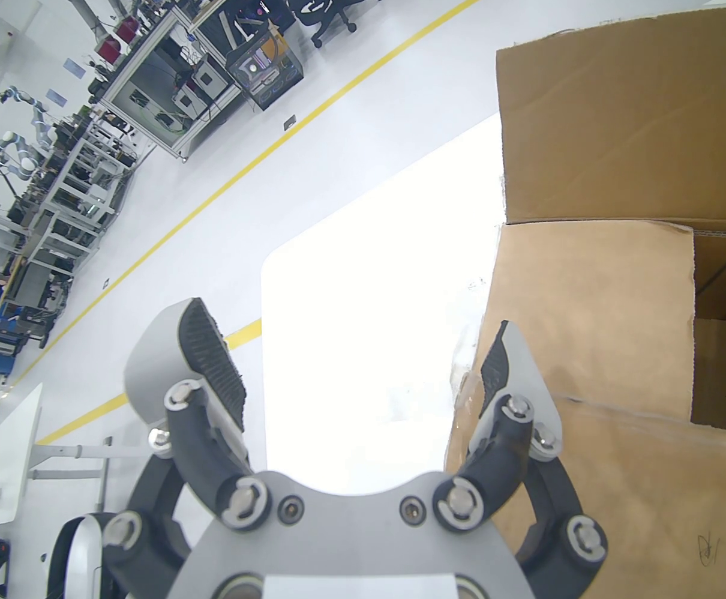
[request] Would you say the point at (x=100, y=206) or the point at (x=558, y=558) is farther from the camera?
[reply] point at (x=100, y=206)
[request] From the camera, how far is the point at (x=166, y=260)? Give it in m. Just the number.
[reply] 2.4
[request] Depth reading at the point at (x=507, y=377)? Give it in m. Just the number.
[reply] 0.1
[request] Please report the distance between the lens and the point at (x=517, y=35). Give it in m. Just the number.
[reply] 1.3
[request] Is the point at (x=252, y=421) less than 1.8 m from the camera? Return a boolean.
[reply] true
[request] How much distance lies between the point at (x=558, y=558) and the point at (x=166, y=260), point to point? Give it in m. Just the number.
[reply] 2.9
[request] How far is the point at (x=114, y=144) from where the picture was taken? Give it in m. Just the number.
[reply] 4.3
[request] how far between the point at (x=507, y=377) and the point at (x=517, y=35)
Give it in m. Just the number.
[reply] 1.9
